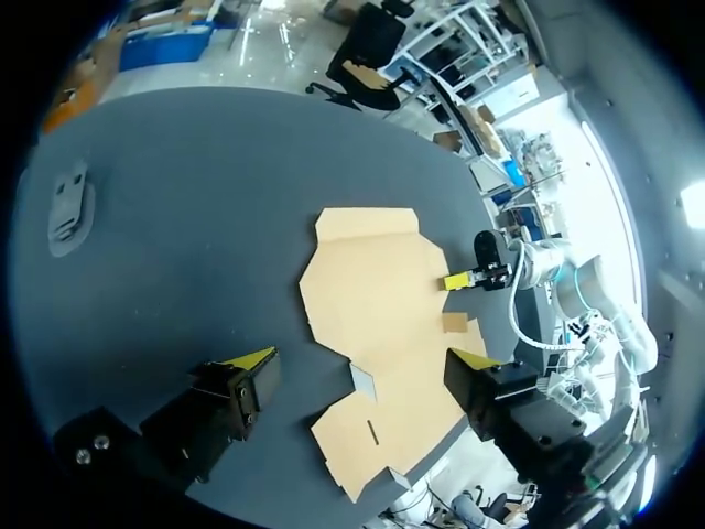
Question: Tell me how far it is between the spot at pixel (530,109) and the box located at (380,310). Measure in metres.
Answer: 4.735 m.

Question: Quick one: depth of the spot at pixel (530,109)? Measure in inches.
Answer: 99.0 in.

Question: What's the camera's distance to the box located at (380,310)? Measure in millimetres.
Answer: 307 mm.

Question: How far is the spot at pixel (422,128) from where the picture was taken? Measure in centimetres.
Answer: 241.2 cm.

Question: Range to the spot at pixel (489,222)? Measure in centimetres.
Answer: 69.9 cm.

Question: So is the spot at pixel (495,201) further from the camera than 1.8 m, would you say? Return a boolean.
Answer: True

